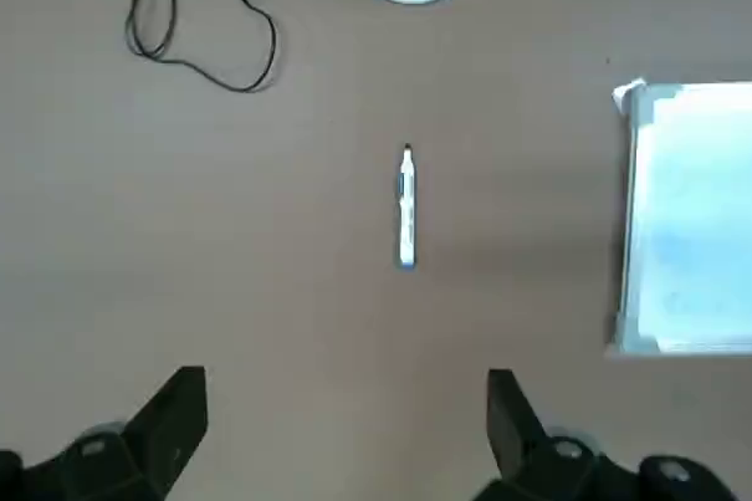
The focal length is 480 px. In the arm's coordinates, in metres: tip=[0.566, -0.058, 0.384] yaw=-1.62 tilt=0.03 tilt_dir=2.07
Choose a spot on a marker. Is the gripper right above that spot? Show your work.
Marker: pixel (404, 213)
Where the gripper would land: (383, 214)
Gap right in the picture ≈ 0.024 m
Gap up in the picture ≈ 0.002 m
Picture right, in the arm's axes = (cos(yaw), sin(yaw)) = (cos(-1.62), sin(-1.62)) = (-0.049, -0.999)
Picture up, in the arm's axes = (-sin(yaw), cos(yaw)) = (0.999, -0.049)
Move = gap right × picture right + gap up × picture up = 0.024 × (-0.049, -0.999) + 0.002 × (0.999, -0.049) = (0.001, -0.024) m
New position = tip + move = (0.566, -0.058) + (0.001, -0.024) = (0.567, -0.082) m
Length of the move = √(0.001² + (-0.024)²) = 0.024 m
Lined up (within 0.02 m)? 0.024 ≥ 0.02, so no
